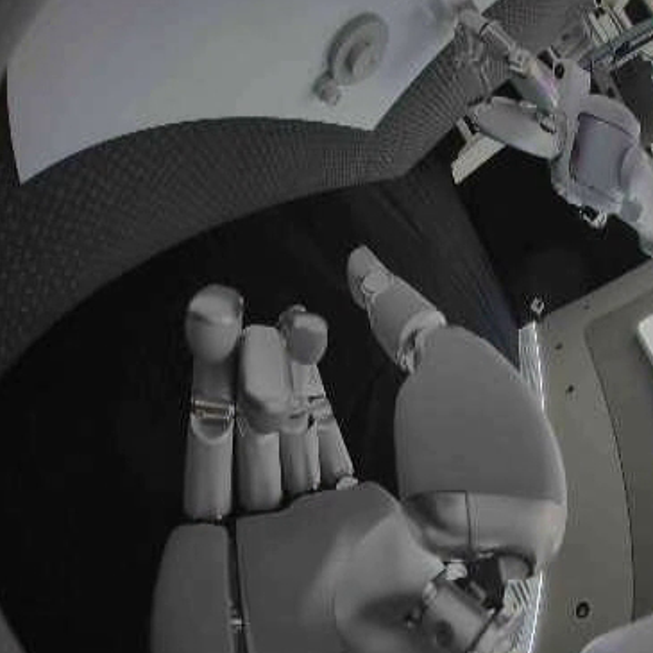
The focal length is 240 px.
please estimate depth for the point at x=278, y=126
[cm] 21.2cm
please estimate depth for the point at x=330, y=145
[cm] 31.0cm
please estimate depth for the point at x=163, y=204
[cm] 18.4cm
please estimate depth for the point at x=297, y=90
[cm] 18.2cm
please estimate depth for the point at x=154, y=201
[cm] 17.3cm
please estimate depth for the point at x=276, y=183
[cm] 30.0cm
